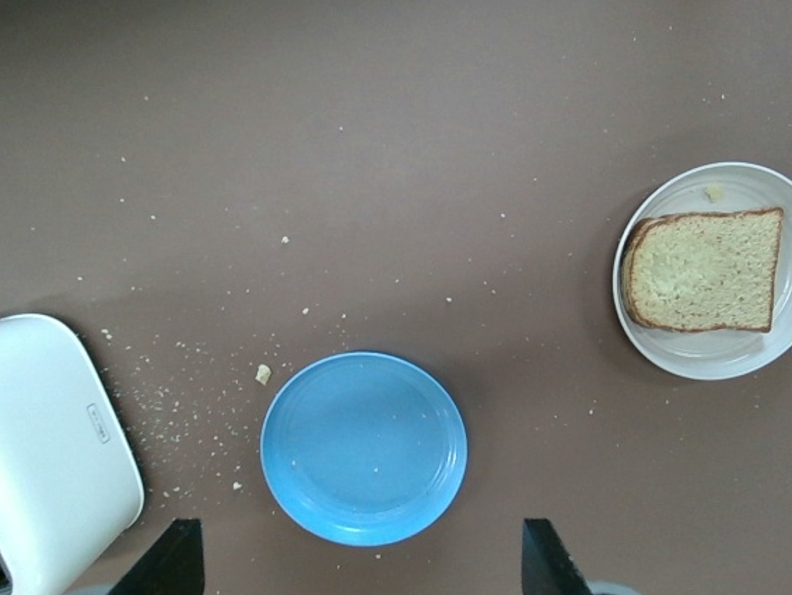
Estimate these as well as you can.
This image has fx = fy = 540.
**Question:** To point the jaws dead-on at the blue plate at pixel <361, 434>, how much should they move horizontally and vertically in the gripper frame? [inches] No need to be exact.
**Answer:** Left: 1 in / down: 3 in

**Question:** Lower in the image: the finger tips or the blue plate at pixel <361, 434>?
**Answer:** The finger tips

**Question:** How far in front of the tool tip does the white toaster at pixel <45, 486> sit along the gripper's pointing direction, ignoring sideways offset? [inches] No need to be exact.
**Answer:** 9 in

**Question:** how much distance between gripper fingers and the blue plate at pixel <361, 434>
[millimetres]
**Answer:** 372 mm

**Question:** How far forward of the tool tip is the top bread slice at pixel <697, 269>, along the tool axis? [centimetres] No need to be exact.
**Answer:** 33 cm

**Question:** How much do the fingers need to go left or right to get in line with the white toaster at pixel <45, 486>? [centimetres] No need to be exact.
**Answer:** Left: 26 cm

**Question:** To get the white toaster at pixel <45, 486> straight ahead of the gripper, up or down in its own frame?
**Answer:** Down

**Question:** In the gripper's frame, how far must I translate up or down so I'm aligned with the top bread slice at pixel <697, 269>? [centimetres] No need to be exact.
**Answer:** Up: 8 cm

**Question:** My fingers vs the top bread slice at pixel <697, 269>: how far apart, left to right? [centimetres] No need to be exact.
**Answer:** Right: 28 cm

